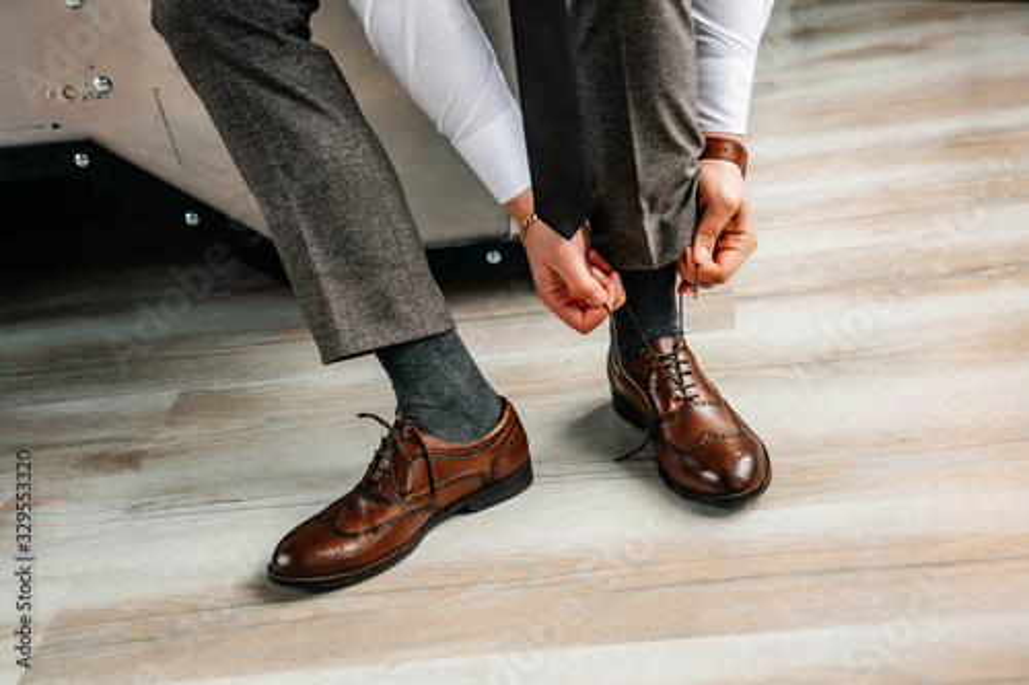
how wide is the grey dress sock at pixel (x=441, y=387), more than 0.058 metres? Yes.
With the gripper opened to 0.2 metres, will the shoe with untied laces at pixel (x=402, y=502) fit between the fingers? Yes.
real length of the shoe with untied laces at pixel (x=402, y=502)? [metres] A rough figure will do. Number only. 0.3
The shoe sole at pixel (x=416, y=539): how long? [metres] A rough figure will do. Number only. 0.3
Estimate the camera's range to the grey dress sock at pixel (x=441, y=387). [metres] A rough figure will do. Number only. 1.5
